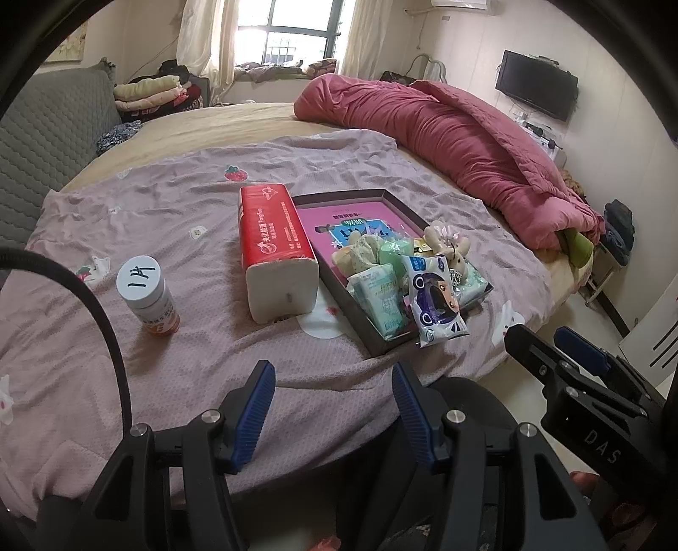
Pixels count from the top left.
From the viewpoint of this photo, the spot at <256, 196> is 324 millimeters away.
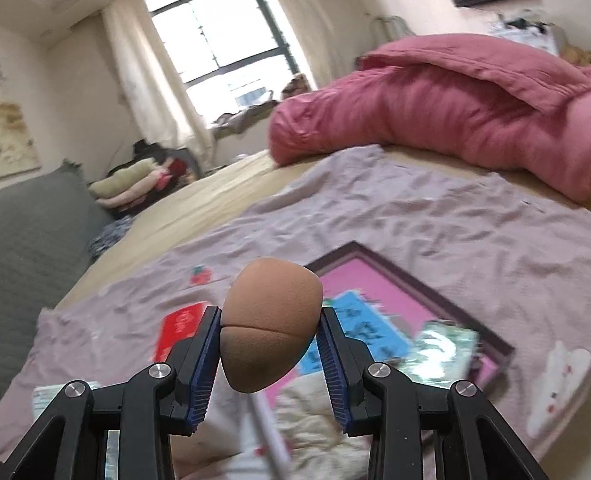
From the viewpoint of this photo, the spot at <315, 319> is 108 millimeters away.
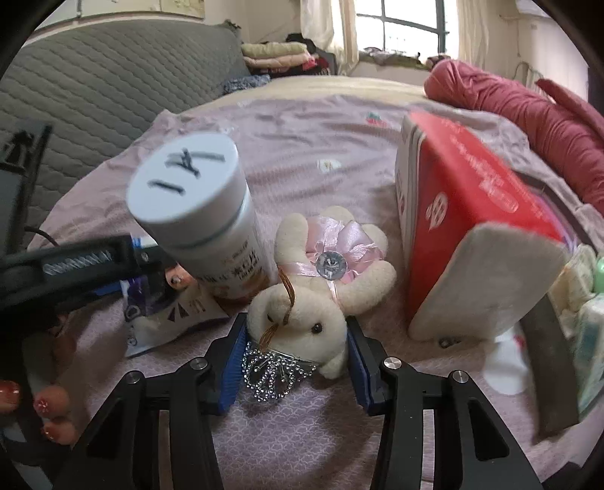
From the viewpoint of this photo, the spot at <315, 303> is 92 millimeters away.
